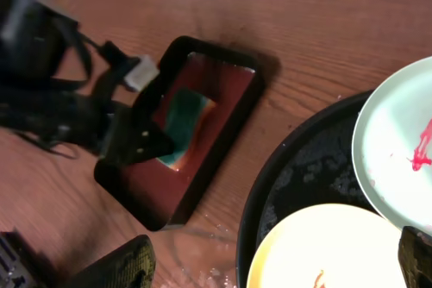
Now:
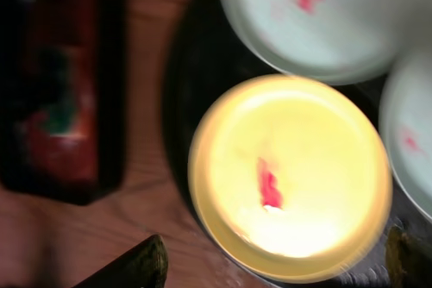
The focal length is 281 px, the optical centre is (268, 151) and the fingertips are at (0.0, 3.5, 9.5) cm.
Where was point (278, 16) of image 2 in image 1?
[386, 166]
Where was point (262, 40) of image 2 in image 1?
[367, 175]
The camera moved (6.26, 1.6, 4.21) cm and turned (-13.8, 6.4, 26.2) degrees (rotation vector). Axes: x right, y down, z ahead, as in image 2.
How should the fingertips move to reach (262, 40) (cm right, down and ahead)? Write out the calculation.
Match in image 1: (367, 175)
Lens distortion: small
With the camera's turn undone = (367, 175) rotated by (13.8, -6.4, -26.2) degrees = (321, 70)
Disparity in x = 321 - 262 = 59 px
Pixels from centre = 321 - 268 = 53 px
Depth = (focal length × move right - pixels from centre × move ahead) / disparity = (281 × 6.26 - 53 × 4.21) / 59 = (1759.06 - 223.13) / 59 = 1535.93 / 59 = 26.0 cm
Right of the camera = (x - centre x) × depth / focal length = (262 - 268) × 26.0 / 281 = -0.6 cm
Down from the camera = (y - centre y) × depth / focal length = (40 - 151) × 26.0 / 281 = -10.3 cm
From the fingertips = (right, down, depth) - fingertips = (-0.6, -10.3, 26.0) - (0.0, 3.5, 9.5) = (-0.6, -13.8, 16.5) cm
Between the fingers? no
